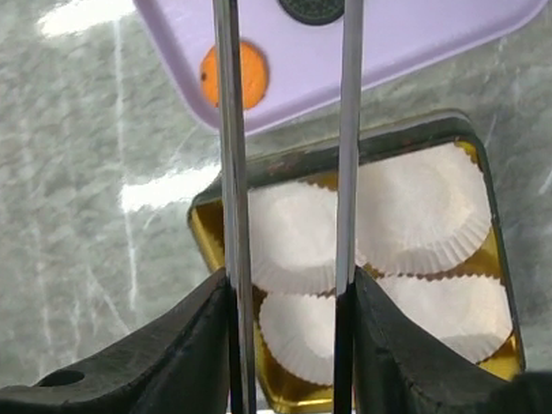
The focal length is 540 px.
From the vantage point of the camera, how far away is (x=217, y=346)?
110 mm

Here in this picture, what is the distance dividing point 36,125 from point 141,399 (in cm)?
35.6

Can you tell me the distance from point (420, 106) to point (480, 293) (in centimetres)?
13.0

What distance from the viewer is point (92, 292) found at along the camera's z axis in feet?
1.426

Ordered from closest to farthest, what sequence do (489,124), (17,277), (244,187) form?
(244,187)
(489,124)
(17,277)

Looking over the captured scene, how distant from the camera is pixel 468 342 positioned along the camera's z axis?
14.14 inches

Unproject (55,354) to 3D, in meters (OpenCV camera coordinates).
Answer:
(-0.192, 0.129, 0.477)

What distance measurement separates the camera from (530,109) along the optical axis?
29.8 centimetres

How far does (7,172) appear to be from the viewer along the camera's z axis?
40.4 cm

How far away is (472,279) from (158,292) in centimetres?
23.2

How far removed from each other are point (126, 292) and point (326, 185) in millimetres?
200

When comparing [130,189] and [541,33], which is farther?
[130,189]

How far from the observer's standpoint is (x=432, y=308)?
35.9 cm

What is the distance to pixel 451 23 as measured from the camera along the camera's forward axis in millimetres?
285

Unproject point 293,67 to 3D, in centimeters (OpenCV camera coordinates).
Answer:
(1.1, -8.2, 31.7)

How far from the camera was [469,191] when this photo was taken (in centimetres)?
31.6

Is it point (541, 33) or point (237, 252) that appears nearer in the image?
point (237, 252)

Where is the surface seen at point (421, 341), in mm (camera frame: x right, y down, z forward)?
(25, 23, 90)

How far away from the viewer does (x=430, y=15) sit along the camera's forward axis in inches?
11.27

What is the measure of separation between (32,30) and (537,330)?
38.8 cm

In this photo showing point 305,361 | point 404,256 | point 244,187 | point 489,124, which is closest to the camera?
point 244,187

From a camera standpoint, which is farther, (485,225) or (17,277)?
(17,277)

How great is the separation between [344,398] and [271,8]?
0.240m
